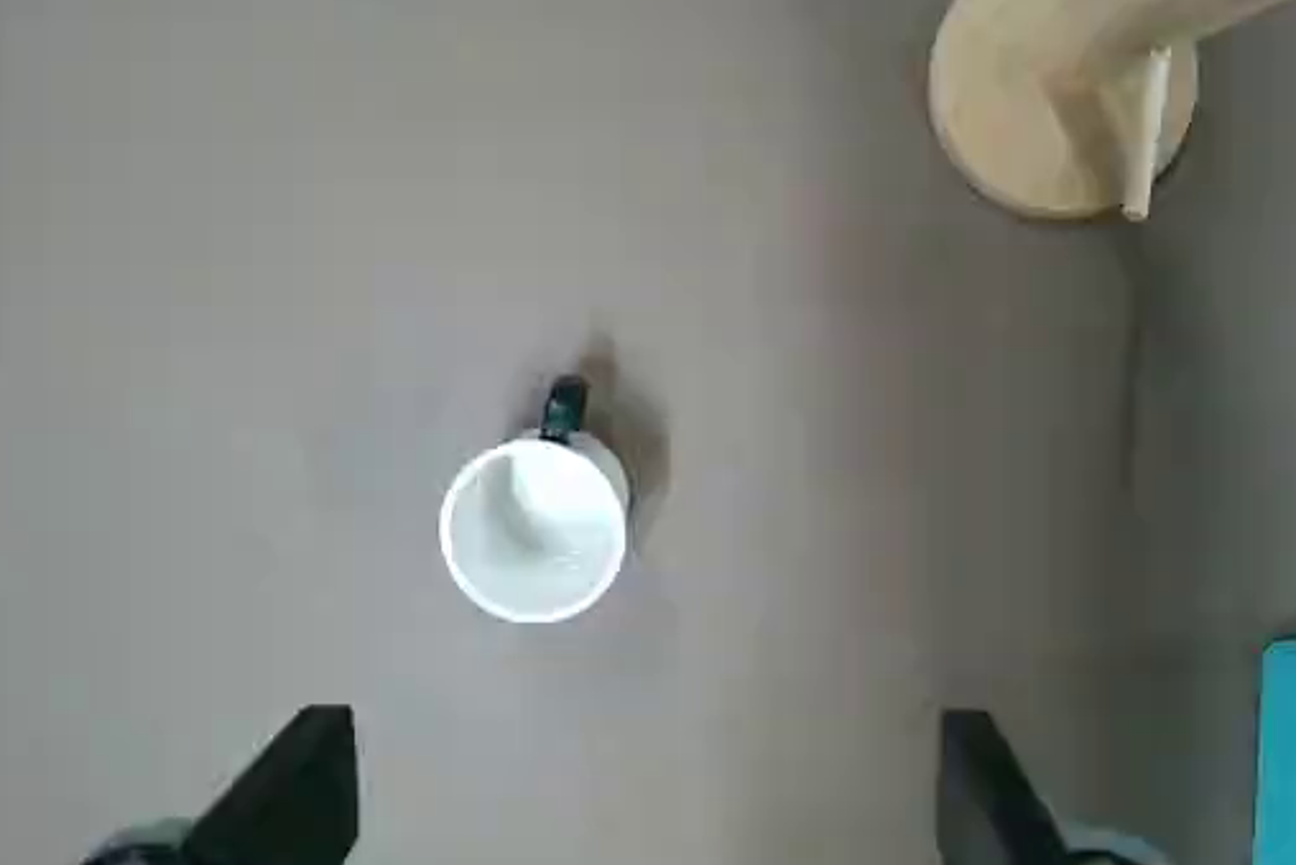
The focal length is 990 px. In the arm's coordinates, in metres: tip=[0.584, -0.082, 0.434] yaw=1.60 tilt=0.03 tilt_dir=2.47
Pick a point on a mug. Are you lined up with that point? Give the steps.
Mug: pixel (534, 526)
Spot straight below the gripper: (688, 414)
Error right in the picture ≈ -0.093 m
Error up in the picture ≈ -0.068 m
Picture right, in the arm's axes = (cos(yaw), sin(yaw)) = (cos(1.60), sin(1.60)) = (-0.029, 1.000)
Picture up, in the arm's axes = (-sin(yaw), cos(yaw)) = (-1.000, -0.029)
Move = error right × picture right + error up × picture up = -0.093 × (-0.029, 1.000) + (-0.068) × (-1.000, -0.029) = (0.071, -0.091) m
New position = tip + move = (0.584, -0.082) + (0.071, -0.091) = (0.655, -0.173) m
Length of the move = √(0.071² + (-0.091)²) = 0.115 m
Lined up (within 0.02 m)? 0.115 ≥ 0.02, so no
